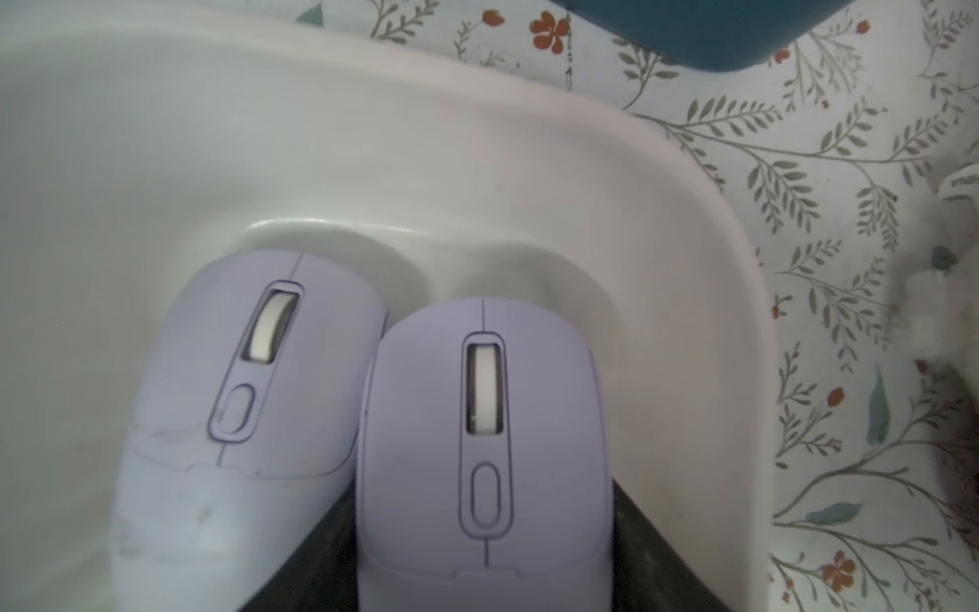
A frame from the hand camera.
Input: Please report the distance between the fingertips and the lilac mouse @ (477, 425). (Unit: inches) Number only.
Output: 1.3
